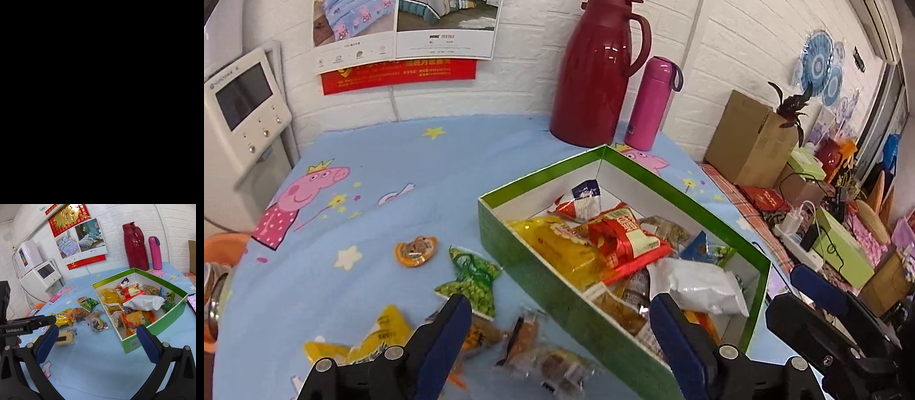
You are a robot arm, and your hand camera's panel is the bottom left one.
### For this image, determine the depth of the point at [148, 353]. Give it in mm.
71 mm

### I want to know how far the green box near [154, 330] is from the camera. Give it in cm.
16.0 cm

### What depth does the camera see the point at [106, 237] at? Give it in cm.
53.1 cm

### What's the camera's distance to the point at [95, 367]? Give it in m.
0.177 m

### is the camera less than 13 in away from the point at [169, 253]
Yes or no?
no

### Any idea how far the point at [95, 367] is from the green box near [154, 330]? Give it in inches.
6.1 in

